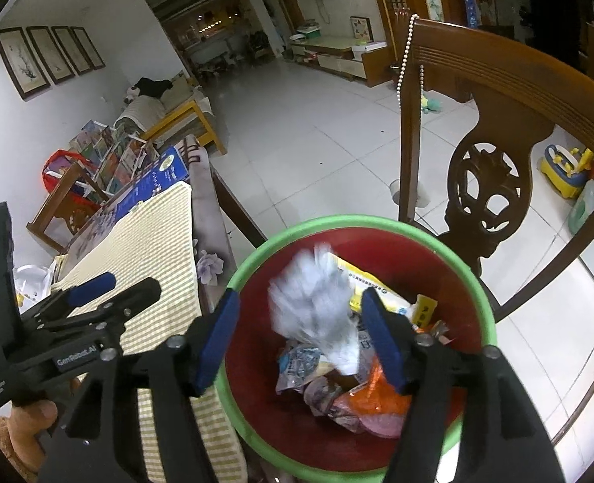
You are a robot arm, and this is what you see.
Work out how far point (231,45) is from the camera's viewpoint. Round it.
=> Point (231,45) is at a depth of 4.1 meters.
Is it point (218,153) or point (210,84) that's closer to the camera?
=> In this photo, of point (218,153) and point (210,84), the one closer to the camera is point (218,153).
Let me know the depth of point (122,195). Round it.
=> Measured from the camera, point (122,195) is 0.6 meters away.
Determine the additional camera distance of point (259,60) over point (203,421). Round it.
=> The range offset of point (259,60) beyond point (203,421) is 3.8 meters.
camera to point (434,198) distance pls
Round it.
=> From the viewpoint of this photo, point (434,198) is 1.1 meters away.
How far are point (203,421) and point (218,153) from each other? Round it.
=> Point (218,153) lies at a distance from point (203,421) of about 2.2 meters.
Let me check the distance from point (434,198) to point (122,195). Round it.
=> Between point (434,198) and point (122,195), the distance is 1.4 meters.
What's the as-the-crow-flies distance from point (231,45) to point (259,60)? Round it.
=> Point (231,45) and point (259,60) are 1.0 meters apart.
